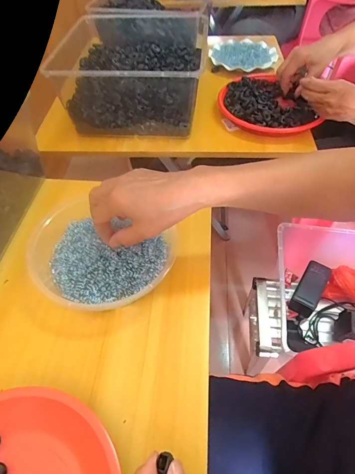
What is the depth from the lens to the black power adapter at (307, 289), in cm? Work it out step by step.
Edge pixels: (323, 265), (297, 315)
True size across the line of sight ≈ 13.1 cm
Size in pixels = √((323 − 297)² + (315 − 265)²) = 56 px
Focal length ≈ 310 px
Distance from the camera = focal length × true size / size in pixels = 310 × 13.1 / 56 = 72.5 cm
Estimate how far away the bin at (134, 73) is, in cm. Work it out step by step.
Edge pixels: (40, 69), (203, 69)
True size across the line of sight ≈ 37.3 cm
Size in pixels = 203 − 40 = 163 px
Distance from the camera = focal length × true size / size in pixels = 310 × 37.3 / 163 = 70.9 cm
